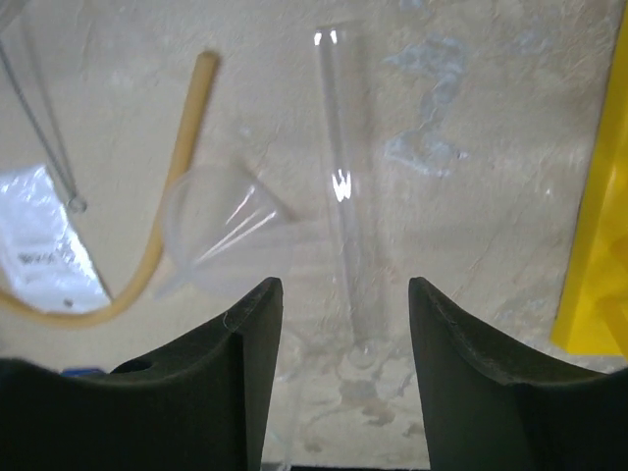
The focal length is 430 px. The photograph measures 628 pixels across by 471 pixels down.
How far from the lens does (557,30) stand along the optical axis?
0.155 meters

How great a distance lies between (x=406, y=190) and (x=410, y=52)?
61 millimetres

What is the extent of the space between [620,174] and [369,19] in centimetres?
11.9

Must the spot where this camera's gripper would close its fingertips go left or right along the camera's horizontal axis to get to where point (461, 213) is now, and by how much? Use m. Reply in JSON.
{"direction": "right", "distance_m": 0.060}

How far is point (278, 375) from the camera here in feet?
0.922

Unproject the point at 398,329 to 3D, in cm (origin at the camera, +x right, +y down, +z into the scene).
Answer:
(4.9, 5.4, 24.3)

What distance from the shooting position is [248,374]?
0.326 feet

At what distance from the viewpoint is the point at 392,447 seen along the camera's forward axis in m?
0.298

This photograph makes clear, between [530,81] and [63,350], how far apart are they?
0.331 metres

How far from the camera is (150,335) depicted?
0.284 m

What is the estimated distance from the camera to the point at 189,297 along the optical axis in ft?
0.856

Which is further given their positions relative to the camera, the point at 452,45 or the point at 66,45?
the point at 66,45

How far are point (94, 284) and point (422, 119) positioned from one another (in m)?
0.214

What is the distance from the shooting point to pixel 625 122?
0.504ft

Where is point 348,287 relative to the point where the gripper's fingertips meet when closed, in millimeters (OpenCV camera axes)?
(9, 11, 85)

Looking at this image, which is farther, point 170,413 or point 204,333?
point 204,333

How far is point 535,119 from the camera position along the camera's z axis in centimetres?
17.2

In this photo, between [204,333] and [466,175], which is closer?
[204,333]

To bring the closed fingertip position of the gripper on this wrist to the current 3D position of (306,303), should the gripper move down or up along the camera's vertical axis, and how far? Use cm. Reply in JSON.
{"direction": "down", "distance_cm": 2.1}

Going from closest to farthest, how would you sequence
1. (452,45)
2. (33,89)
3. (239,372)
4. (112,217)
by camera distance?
(239,372) → (452,45) → (33,89) → (112,217)

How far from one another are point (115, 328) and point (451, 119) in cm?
24.3

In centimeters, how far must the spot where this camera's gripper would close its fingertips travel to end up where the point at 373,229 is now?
7.0

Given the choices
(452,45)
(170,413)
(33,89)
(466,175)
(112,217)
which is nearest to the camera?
(170,413)

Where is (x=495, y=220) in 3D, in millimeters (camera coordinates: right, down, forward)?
(87, -7, 198)

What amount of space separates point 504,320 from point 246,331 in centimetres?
17.7

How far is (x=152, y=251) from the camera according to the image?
24.8cm

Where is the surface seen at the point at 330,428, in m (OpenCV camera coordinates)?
(0.012, 0.137, 0.299)
